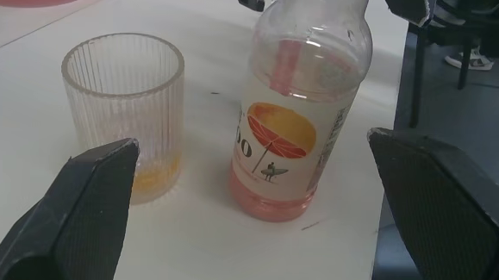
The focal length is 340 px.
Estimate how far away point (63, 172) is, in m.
0.070
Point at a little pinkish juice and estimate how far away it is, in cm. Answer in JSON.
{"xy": [271, 199], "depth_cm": 20.9}
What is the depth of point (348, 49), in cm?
15.4
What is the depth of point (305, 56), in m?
0.156
